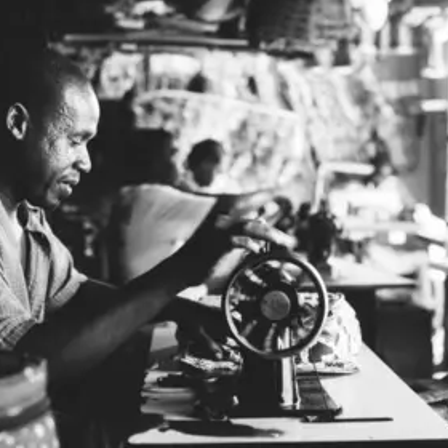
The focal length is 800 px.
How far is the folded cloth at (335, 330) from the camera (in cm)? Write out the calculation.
Opposite edges: (339, 293), (306, 362)
True span ≈ 22.4 cm
Span in the image = √((339 - 306)² + (362 - 293)²) = 76 px
Distance = focal length × true span / span in the image = 800 × 22.4 / 76 = 235.8 cm
